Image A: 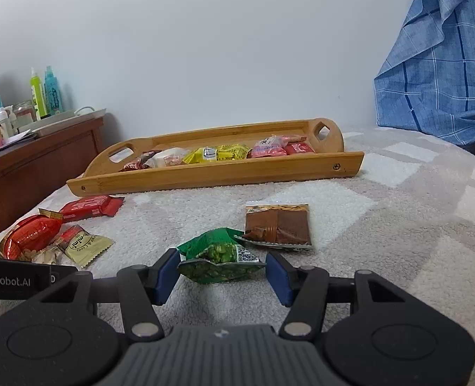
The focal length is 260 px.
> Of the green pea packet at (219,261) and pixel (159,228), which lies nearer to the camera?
The green pea packet at (219,261), by the look of it.
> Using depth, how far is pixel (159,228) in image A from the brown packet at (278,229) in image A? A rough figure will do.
I get 11 cm.
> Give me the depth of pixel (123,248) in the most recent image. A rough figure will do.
About 21 cm from the camera.
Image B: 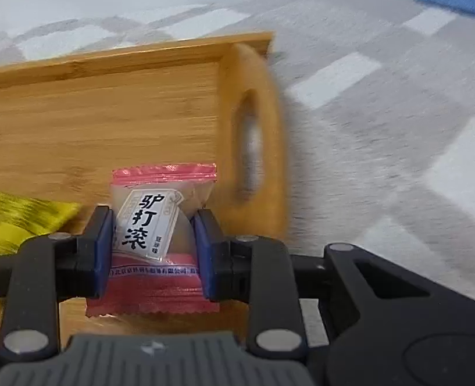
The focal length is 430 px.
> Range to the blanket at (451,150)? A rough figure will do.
About 25 cm.
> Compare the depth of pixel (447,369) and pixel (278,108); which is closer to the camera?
Closer: pixel (447,369)
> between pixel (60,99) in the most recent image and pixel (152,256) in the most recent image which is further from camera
Pixel (60,99) in the most recent image sits farther back.
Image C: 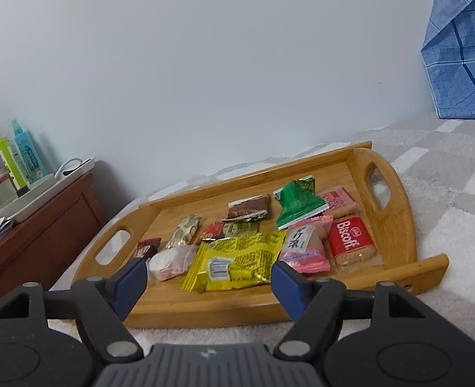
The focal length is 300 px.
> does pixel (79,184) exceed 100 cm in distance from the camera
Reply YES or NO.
NO
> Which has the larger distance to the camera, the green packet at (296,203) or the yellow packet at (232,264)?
It would be the green packet.
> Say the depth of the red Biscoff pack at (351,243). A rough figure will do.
I'd say 23 cm.
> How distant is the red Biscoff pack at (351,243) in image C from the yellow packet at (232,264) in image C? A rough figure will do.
I'd say 10 cm.
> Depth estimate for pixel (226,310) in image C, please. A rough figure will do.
21 cm or so.
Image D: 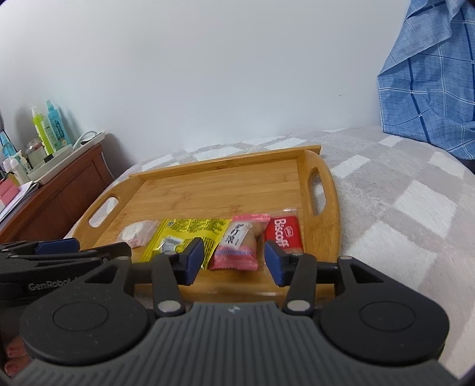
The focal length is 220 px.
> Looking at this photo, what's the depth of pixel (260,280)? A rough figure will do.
About 17 cm.
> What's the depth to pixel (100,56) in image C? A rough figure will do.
Roughly 59 cm from the viewpoint.
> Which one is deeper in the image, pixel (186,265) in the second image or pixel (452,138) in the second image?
Farther: pixel (452,138) in the second image
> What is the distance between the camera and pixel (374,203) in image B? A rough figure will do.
About 23 cm.
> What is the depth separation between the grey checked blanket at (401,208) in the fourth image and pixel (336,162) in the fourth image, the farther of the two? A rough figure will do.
The gap is 12 cm.
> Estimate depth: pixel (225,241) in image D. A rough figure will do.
The depth is 20 cm.
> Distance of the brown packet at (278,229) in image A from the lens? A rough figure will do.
Approximately 18 cm.
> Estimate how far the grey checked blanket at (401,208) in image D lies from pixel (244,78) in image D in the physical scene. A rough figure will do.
Best guess: 45 cm.
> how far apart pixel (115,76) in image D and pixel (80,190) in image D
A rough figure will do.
Close to 35 cm.
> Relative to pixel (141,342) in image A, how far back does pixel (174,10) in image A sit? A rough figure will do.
The gap is 55 cm.
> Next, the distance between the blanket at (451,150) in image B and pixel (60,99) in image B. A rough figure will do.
Around 28 cm, point to point.
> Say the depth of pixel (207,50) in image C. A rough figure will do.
Approximately 57 cm.
